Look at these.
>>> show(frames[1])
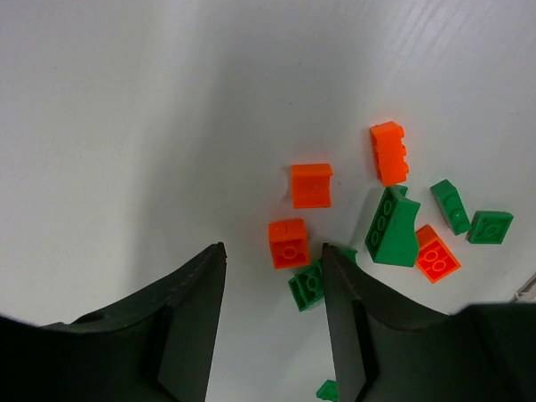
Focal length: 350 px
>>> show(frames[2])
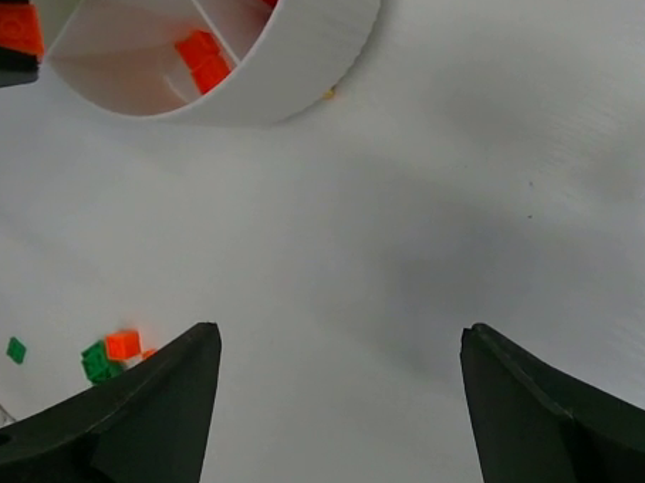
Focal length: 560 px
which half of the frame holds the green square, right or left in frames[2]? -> left
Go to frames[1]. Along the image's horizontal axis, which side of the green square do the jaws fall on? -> left
